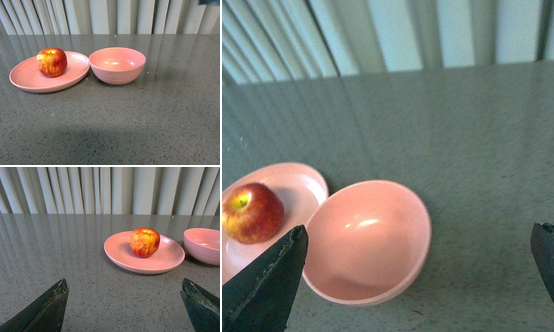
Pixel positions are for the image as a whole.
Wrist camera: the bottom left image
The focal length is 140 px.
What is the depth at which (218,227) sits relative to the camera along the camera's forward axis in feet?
1.847

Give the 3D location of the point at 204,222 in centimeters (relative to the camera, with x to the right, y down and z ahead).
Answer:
(42.8, -13.1, 61.4)

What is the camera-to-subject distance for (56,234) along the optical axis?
0.476m

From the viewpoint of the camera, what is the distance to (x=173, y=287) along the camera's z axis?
25.7 centimetres

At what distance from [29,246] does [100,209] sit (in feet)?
1.342

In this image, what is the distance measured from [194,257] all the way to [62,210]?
0.634 m

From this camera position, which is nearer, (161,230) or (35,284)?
(35,284)

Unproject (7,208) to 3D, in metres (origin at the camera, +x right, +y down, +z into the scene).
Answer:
(-0.542, -0.226, 0.718)

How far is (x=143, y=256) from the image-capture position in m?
0.320

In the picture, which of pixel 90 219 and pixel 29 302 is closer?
pixel 29 302

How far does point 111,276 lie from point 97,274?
0.031 metres

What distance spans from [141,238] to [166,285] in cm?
10.9

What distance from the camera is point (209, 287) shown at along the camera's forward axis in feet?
0.848

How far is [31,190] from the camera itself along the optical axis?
66.9 cm

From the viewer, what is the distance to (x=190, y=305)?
0.088 meters

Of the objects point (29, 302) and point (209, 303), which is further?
point (29, 302)

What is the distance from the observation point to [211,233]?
37.4 centimetres

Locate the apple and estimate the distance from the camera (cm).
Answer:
[144,242], 30.1 cm
